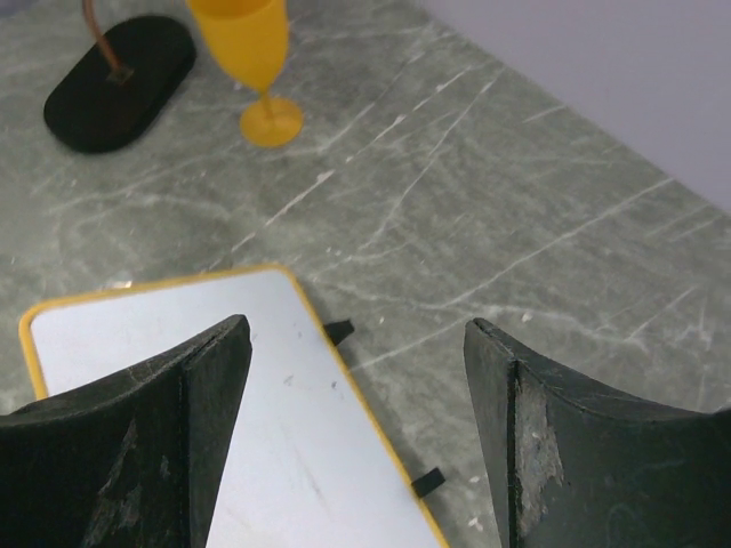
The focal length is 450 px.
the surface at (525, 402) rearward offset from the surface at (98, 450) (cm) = 3.1
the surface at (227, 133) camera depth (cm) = 52.7
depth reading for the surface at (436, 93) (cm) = 55.6
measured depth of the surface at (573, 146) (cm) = 52.4
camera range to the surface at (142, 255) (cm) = 46.2
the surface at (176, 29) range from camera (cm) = 57.0
